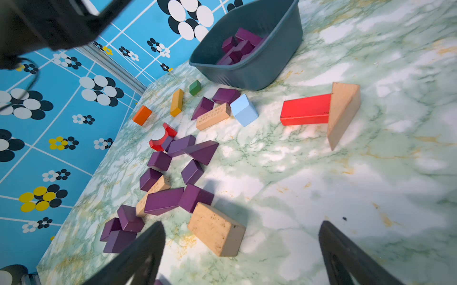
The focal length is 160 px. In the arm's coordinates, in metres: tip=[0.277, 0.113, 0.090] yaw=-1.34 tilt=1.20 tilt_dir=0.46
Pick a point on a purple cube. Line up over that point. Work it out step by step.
Purple cube: at (194, 195)
Spot straight below the gripper: (283, 246)
Gap right in the image ≈ -0.096 m
Gap up in the image ≈ 0.053 m
Image right, in the arm's axes = (cos(yaw), sin(yaw)) = (cos(-1.34), sin(-1.34)) = (0.229, -0.973)
Image up, in the arm's axes = (-sin(yaw), cos(yaw)) = (0.973, 0.229)
Move = gap right × image right + gap up × image up = -0.096 × (0.229, -0.973) + 0.053 × (0.973, 0.229) = (0.030, 0.106) m
Target = tip + move = (0.277, 0.113) + (0.030, 0.106) = (0.307, 0.219) m
Length of the move = √(0.030² + 0.106²) = 0.110 m
Lined up before the move (within 0.02 m)? 0.110 ≥ 0.02, so no
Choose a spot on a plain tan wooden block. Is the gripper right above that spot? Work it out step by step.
Plain tan wooden block: at (213, 227)
Spot straight below the gripper: (283, 246)
Gap right in the image ≈ -0.061 m
Gap up in the image ≈ 0.015 m
Image right, in the arm's axes = (cos(yaw), sin(yaw)) = (cos(-1.34), sin(-1.34)) = (0.229, -0.973)
Image up, in the arm's axes = (-sin(yaw), cos(yaw)) = (0.973, 0.229)
Move = gap right × image right + gap up × image up = -0.061 × (0.229, -0.973) + 0.015 × (0.973, 0.229) = (0.001, 0.063) m
Target = tip + move = (0.277, 0.113) + (0.001, 0.063) = (0.278, 0.176) m
Length of the move = √(0.001² + 0.063²) = 0.063 m
Lined up (within 0.02 m)? 0.063 ≥ 0.02, so no
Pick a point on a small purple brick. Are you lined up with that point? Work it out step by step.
Small purple brick: at (113, 224)
Spot straight below the gripper: (283, 246)
Gap right in the image ≈ -0.289 m
Gap up in the image ≈ 0.043 m
Image right, in the arm's axes = (cos(yaw), sin(yaw)) = (cos(-1.34), sin(-1.34)) = (0.229, -0.973)
Image up, in the arm's axes = (-sin(yaw), cos(yaw)) = (0.973, 0.229)
Move = gap right × image right + gap up × image up = -0.289 × (0.229, -0.973) + 0.043 × (0.973, 0.229) = (-0.024, 0.291) m
Target = tip + move = (0.277, 0.113) + (-0.024, 0.291) = (0.253, 0.404) m
Length of the move = √((-0.024)² + 0.291²) = 0.292 m
Lined up (within 0.02 m)? 0.292 ≥ 0.02, so no
